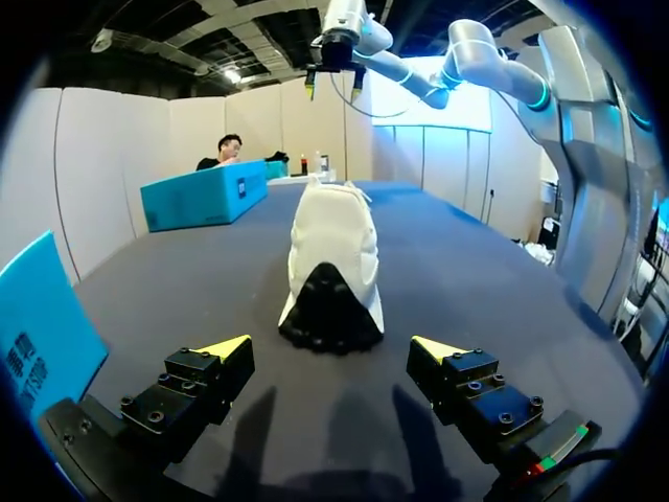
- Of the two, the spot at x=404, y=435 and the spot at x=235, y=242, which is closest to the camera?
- the spot at x=404, y=435
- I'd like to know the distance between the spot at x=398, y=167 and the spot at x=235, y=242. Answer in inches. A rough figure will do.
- 84 inches
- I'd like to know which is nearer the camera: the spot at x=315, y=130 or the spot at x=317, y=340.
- the spot at x=317, y=340
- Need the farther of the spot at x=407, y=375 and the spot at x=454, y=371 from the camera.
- the spot at x=407, y=375
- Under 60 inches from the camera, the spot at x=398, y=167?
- no
